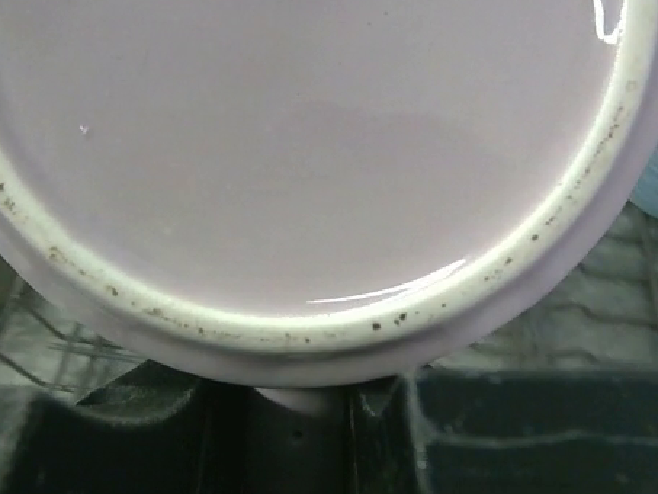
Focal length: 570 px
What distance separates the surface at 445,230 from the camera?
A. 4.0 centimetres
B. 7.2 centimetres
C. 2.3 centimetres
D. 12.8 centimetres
B. 7.2 centimetres
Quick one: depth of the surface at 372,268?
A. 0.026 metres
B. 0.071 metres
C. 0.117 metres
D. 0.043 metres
B. 0.071 metres
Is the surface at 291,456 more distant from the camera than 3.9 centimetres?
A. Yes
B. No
A. Yes
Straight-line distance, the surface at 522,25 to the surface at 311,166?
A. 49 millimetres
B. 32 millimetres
B. 32 millimetres
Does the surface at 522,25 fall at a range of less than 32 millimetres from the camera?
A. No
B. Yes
A. No
